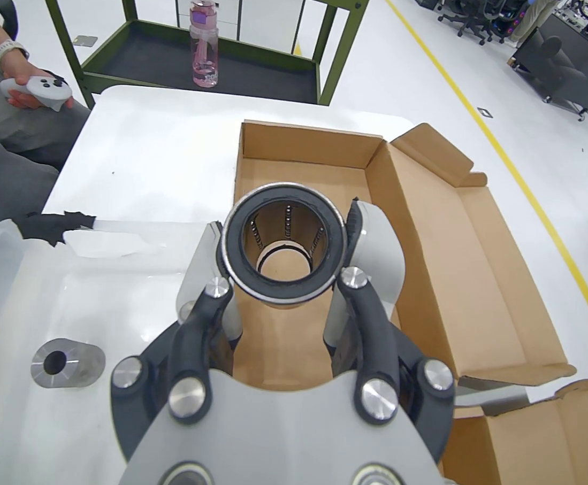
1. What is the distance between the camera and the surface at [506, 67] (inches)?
99 inches
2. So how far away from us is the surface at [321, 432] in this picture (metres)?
0.06 metres
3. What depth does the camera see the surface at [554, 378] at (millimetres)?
234 millimetres
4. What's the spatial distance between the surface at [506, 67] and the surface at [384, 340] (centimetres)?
395 centimetres
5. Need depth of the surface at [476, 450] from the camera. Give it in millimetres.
226 millimetres
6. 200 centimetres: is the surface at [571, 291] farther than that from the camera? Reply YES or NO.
NO
